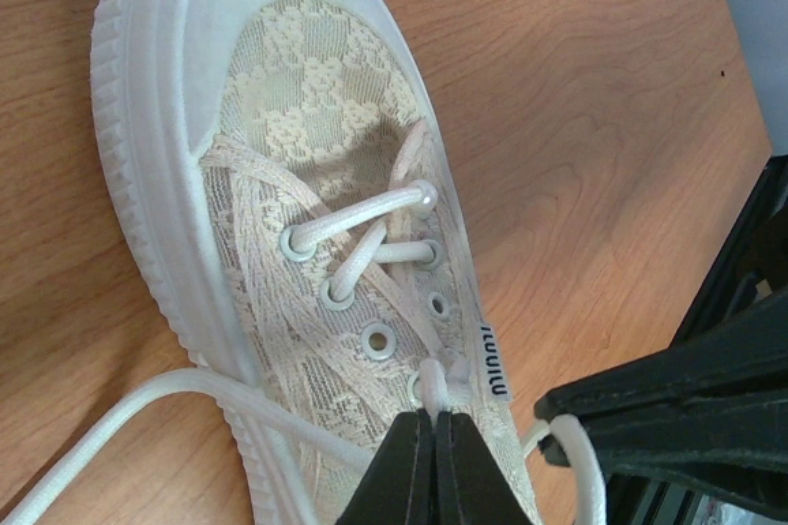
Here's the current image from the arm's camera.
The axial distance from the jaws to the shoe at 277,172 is 0.051 meters.
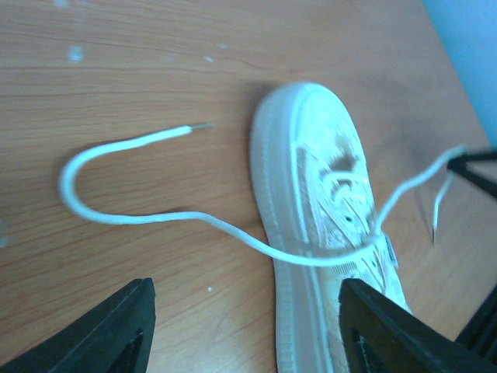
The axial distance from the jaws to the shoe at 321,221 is 0.090 meters.
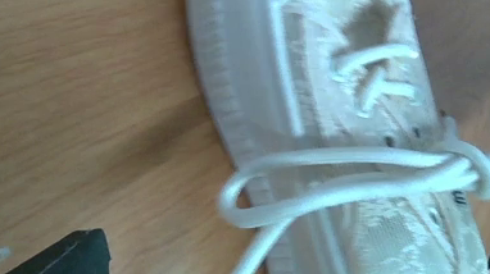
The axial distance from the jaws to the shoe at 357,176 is 0.058 meters.
